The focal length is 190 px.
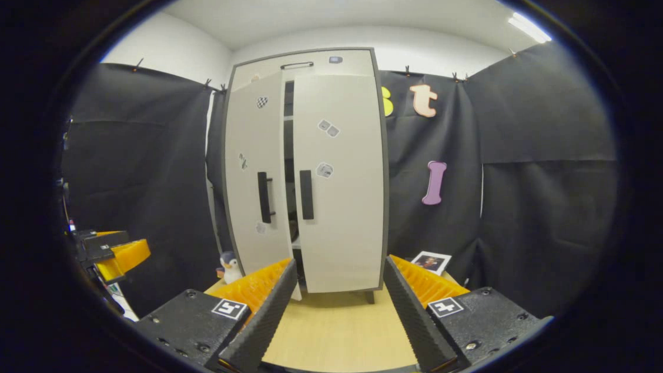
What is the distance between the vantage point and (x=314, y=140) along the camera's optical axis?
1.603 feet

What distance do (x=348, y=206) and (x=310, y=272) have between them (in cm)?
26.9

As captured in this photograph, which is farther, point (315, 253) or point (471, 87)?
point (471, 87)

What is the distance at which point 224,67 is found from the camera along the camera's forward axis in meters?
1.108

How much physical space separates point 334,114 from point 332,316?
757 mm

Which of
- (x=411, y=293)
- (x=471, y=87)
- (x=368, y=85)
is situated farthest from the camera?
(x=471, y=87)

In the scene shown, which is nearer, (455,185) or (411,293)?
(411,293)

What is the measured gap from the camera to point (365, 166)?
51.6 cm

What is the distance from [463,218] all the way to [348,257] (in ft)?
3.071

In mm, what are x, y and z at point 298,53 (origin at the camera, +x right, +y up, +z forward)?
(-117, 526, 494)

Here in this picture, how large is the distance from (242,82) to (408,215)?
1148 mm

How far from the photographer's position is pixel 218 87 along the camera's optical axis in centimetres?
112.7

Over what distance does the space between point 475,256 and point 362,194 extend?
118.0 centimetres

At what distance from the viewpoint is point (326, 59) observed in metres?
0.497

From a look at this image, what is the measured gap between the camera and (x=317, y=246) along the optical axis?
52.6cm

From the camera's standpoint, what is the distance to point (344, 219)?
525 millimetres

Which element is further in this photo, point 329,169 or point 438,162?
point 438,162

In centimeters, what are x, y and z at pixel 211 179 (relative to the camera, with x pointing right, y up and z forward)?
(-87.5, 6.0, 117.6)

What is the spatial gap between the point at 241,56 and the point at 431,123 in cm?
170.7

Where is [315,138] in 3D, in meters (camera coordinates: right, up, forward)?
(-0.044, 0.145, 0.488)

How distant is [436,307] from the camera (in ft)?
0.198

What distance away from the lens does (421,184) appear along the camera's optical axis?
105.6 cm

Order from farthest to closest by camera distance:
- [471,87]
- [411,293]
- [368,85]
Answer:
[471,87]
[368,85]
[411,293]
